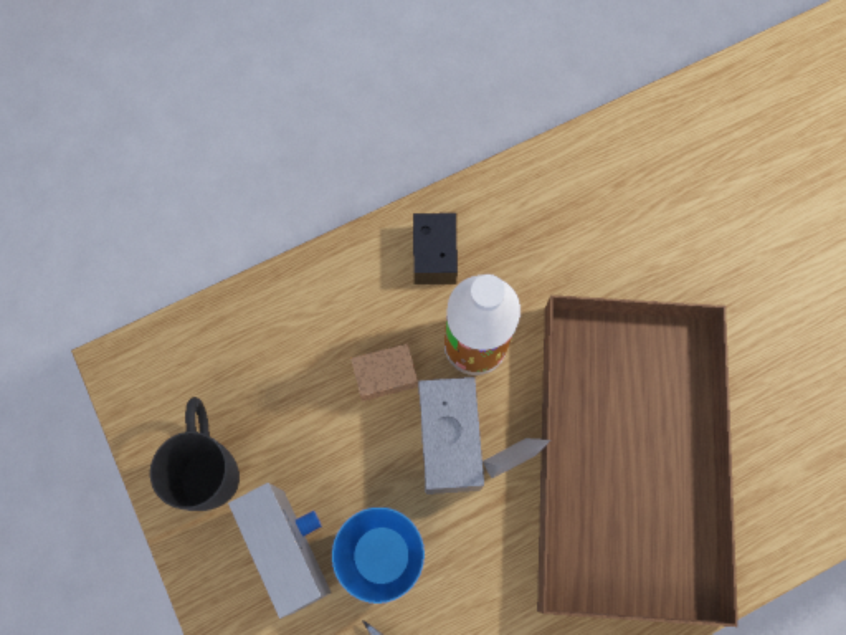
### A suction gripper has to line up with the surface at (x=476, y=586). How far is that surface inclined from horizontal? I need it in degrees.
0 deg.

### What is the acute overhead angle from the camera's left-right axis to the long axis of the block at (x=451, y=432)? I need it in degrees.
86 deg.

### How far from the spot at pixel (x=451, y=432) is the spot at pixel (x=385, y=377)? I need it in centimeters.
9 cm.

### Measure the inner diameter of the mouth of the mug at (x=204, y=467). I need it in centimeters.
7 cm.

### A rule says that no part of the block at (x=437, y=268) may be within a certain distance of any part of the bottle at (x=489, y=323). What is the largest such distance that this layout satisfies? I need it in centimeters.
4 cm.

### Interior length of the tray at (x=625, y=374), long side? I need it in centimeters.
31 cm.

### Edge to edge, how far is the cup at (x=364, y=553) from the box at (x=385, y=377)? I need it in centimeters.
12 cm.

